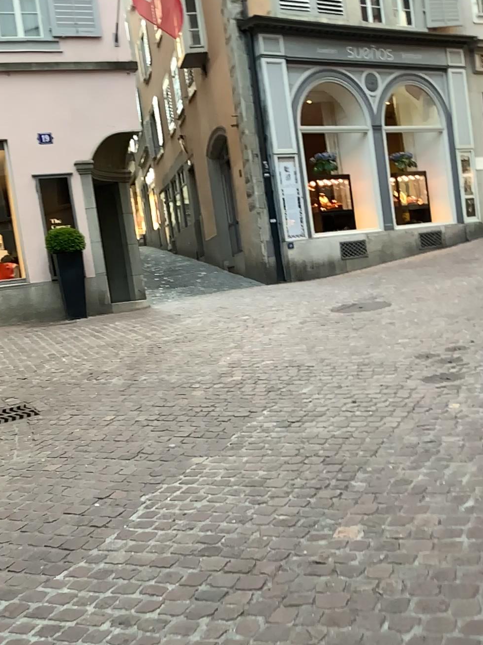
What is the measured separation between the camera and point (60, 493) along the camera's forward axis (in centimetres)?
410

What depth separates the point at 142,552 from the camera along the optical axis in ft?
10.5

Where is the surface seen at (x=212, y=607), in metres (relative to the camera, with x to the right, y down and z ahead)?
(-0.10, 0.97, 2.64)

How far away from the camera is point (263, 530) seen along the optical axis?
3.25 metres

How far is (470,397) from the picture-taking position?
4.84m

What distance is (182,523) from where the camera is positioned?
11.4 feet

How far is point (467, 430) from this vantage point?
4.17 meters

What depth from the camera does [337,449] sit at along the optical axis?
13.8 ft

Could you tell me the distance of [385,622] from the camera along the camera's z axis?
235 cm

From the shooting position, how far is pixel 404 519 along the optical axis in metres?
3.10

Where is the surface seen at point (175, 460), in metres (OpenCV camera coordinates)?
(-0.38, 0.78, 4.45)
